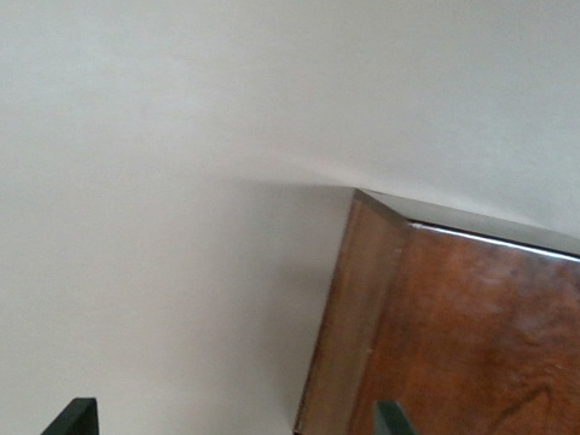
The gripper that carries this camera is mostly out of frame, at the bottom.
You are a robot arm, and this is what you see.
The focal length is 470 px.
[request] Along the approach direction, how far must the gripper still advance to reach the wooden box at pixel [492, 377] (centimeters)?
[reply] 22.6
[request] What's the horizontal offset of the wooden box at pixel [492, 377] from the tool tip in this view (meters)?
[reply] 0.203 to the right
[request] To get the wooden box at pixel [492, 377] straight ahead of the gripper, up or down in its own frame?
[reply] down
